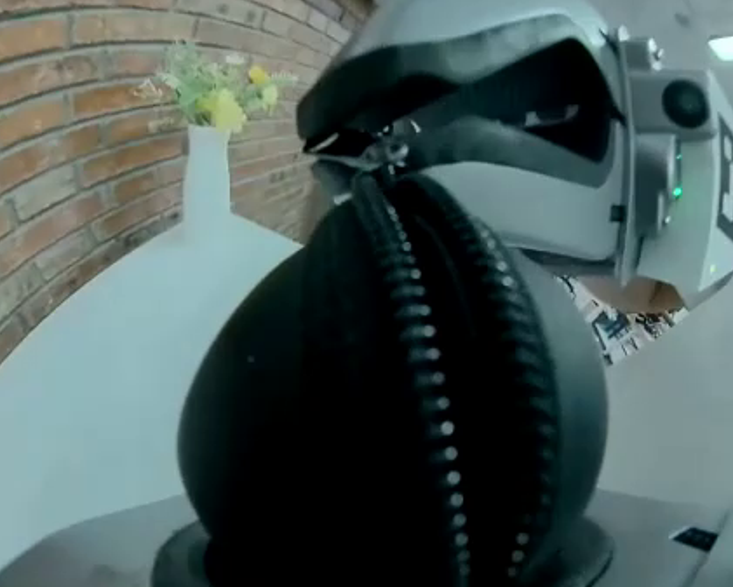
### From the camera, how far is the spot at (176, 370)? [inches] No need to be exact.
Roughly 12 in.

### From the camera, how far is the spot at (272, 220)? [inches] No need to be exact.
Roughly 42 in.

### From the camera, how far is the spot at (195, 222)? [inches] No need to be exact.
Roughly 19 in.

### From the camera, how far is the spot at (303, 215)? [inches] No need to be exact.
Roughly 53 in.

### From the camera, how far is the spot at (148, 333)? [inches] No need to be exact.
Roughly 13 in.

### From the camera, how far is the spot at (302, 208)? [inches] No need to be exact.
Roughly 50 in.

